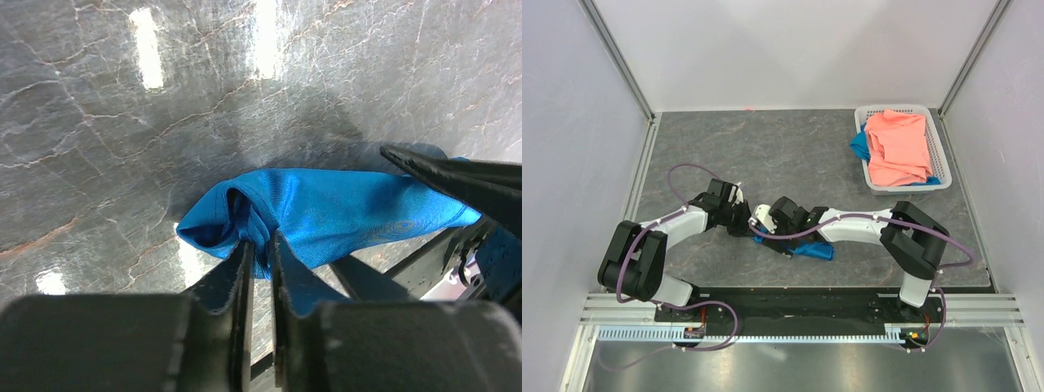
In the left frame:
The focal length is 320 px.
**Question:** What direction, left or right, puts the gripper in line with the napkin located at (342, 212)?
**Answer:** Right.

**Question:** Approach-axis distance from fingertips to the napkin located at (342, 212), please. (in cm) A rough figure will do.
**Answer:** Around 2 cm.

